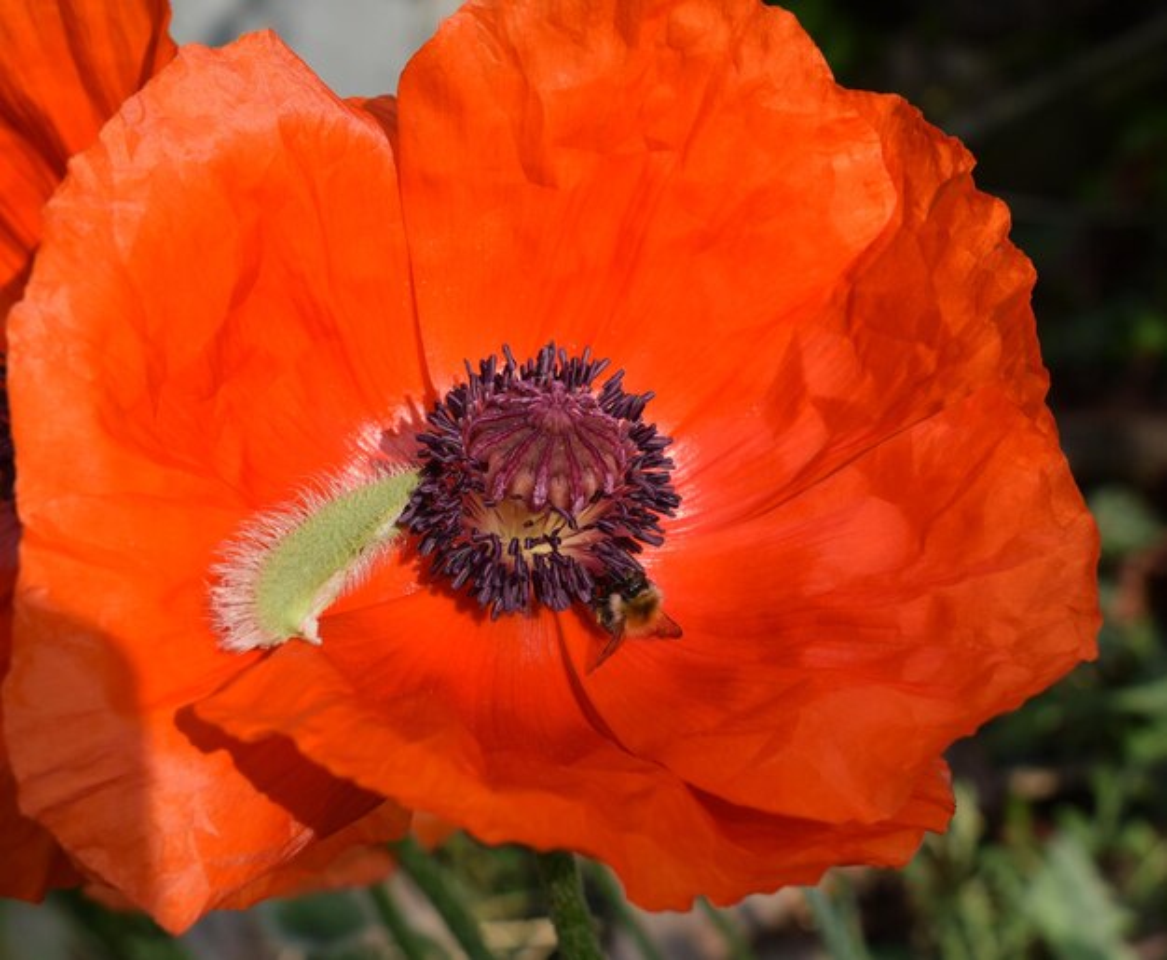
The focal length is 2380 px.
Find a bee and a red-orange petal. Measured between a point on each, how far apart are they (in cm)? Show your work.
Bee: at (632, 614), depth ≈ 32.7 cm
Red-orange petal: at (539, 761), depth ≈ 30.0 cm
Difference in the image plane ≈ 2.1 cm
Depth difference = 32.7 - 30.0 = 2.7 cm
Straight-line distance = √(difference in the image plane² + depth difference²) = √(2.1² + 2.7²) = 3.4 cm
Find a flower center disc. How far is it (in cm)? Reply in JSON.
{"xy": [539, 483], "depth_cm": 33.6}
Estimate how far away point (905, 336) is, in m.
0.338
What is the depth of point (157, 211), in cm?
30.2
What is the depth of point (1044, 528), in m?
0.312
